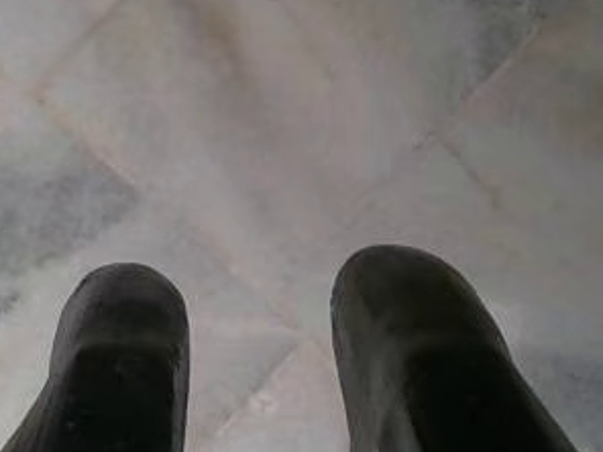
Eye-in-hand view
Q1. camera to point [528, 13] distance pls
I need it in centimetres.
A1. 69.3 centimeters

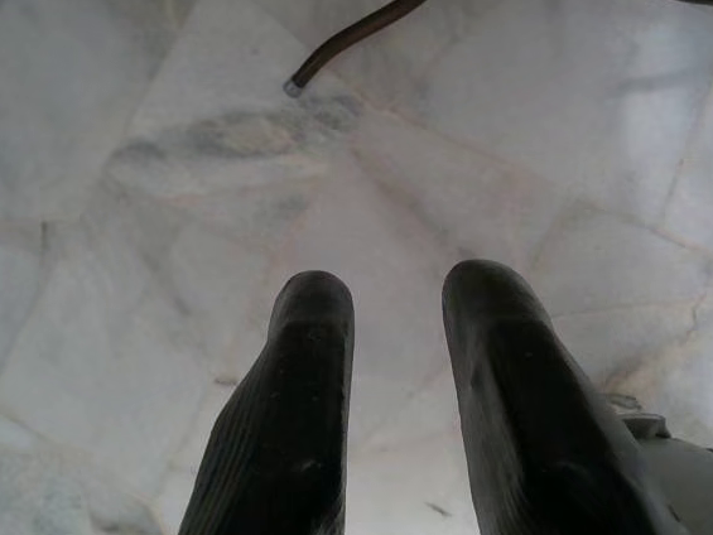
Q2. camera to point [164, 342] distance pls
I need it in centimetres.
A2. 73.4 centimeters

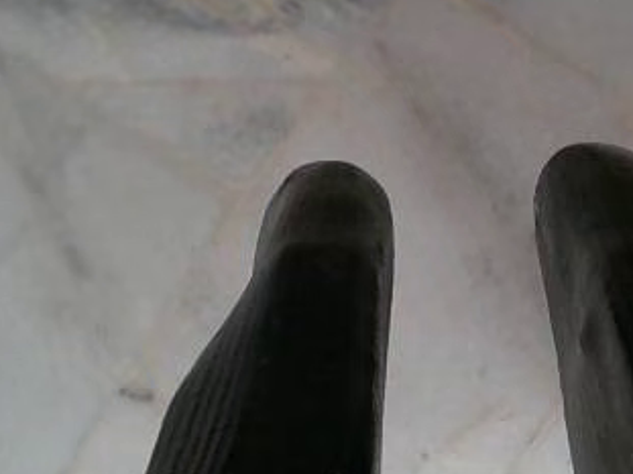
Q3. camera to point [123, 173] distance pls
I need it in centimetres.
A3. 74.3 centimeters

